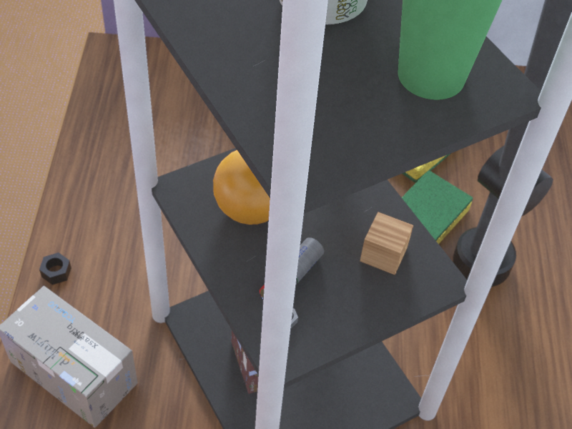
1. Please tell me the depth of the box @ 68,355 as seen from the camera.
Relative to the camera, the box @ 68,355 sits at a depth of 93.5 centimetres.
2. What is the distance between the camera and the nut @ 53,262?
The nut @ 53,262 has a depth from the camera of 108.7 centimetres.
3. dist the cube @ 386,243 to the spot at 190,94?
The straight-line distance between the cube @ 386,243 and the spot at 190,94 is 58.1 centimetres.
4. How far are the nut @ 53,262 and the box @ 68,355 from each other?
The Euclidean distance from the nut @ 53,262 to the box @ 68,355 measures 18.5 centimetres.
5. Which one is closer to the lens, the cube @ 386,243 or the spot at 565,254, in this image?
In this photo, of the cube @ 386,243 and the spot at 565,254, the one closer to the camera is the cube @ 386,243.
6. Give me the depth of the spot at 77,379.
Along the camera's viewing axis, the spot at 77,379 is 91.9 centimetres out.
